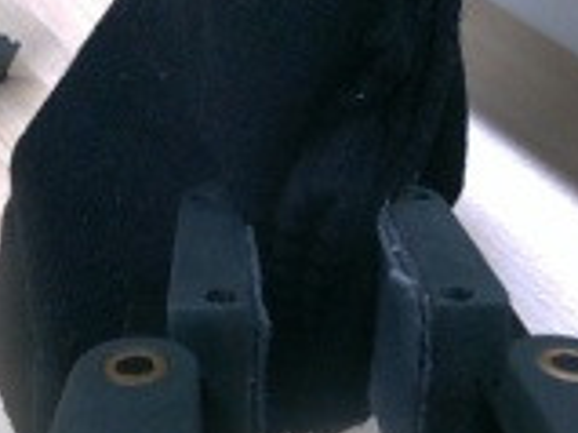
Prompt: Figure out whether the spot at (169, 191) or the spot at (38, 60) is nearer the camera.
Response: The spot at (169, 191).

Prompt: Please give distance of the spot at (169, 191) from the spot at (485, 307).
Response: ~44 mm.

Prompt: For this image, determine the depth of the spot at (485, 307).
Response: ~74 mm.

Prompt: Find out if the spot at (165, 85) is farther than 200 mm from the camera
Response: No.

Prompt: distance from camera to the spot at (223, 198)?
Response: ~96 mm.

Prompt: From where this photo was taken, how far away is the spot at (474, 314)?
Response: ~74 mm.

